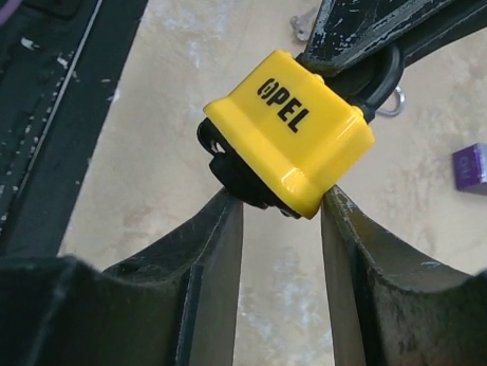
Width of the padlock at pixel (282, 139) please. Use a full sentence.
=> Measured across, the padlock at pixel (282, 139) comes to 4.6 cm.
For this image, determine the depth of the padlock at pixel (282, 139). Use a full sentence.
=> The z-distance from the camera to the padlock at pixel (282, 139) is 12.0 cm.
